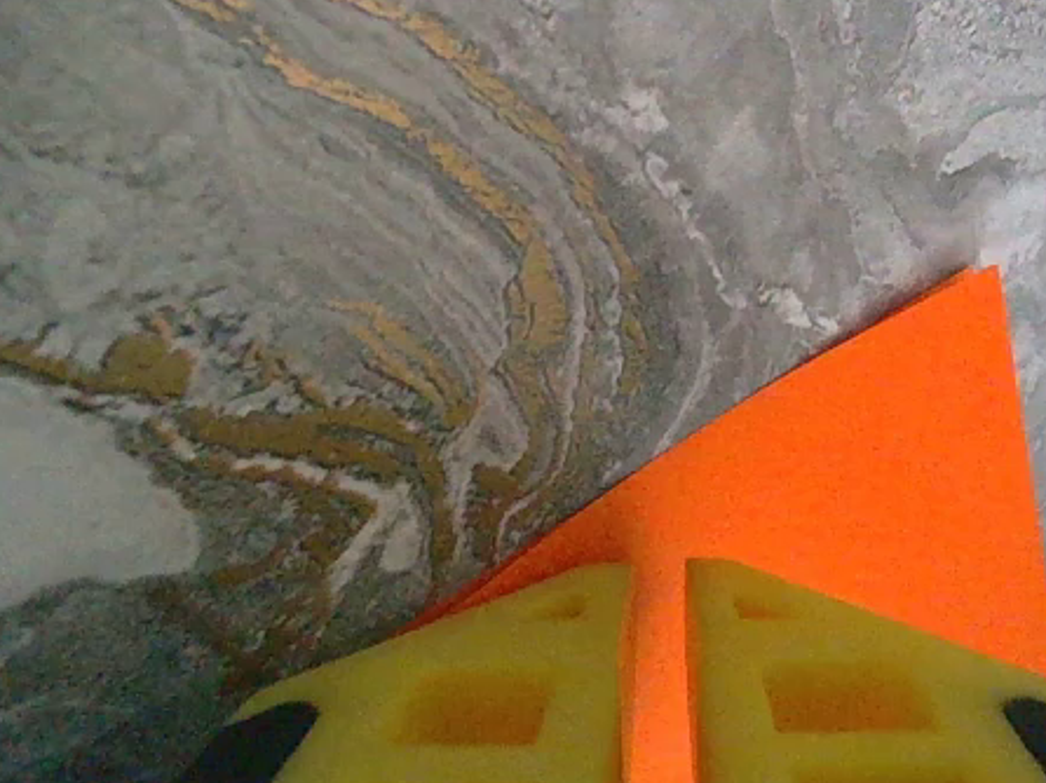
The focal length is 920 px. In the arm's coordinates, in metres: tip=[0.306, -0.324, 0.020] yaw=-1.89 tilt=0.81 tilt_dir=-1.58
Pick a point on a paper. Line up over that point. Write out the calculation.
Paper: at (890, 453)
Going straight down, the gripper lands at: (626, 595)
Error right in the picture ~ 0.048 m
Error up in the picture ~ 0.001 m
Picture right, in the arm's axes = (cos(yaw), sin(yaw)) = (cos(-1.89), sin(-1.89)) = (-0.314, -0.949)
Picture up, in the arm's axes = (-sin(yaw), cos(yaw)) = (0.949, -0.314)
Move = error right * picture right + error up * picture up = 0.048 * (-0.314, -0.949) + 0.001 * (0.949, -0.314) = (-0.014, -0.046) m
Goal = tip + move = (0.306, -0.324) + (-0.014, -0.046) = (0.292, -0.370) m
Distance to move = sqrt((-0.014)**2 + (-0.046)**2) = 0.048 m
Lined up before moving (within 0.02 m)? 0.048 >= 0.02, so no
